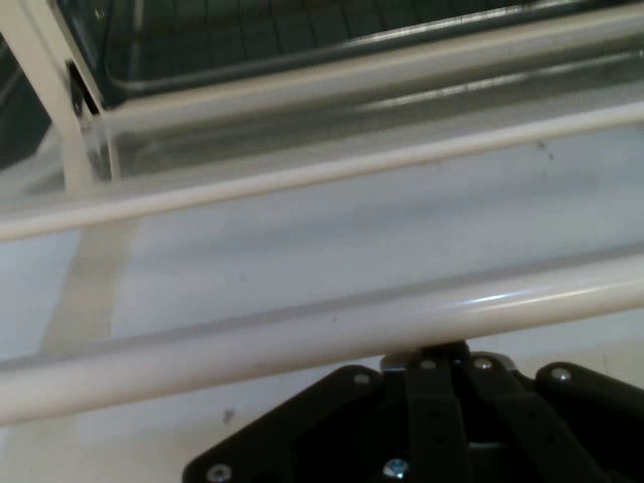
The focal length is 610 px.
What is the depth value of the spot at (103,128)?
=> About 15.4 inches.
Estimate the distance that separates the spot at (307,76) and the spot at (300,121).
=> About 1.2 inches.
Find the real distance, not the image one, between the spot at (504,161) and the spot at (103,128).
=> About 10.1 inches.
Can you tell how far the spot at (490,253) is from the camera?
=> About 13.6 inches.
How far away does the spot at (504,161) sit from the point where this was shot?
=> About 15.4 inches.
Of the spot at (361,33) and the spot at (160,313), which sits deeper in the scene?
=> The spot at (361,33).
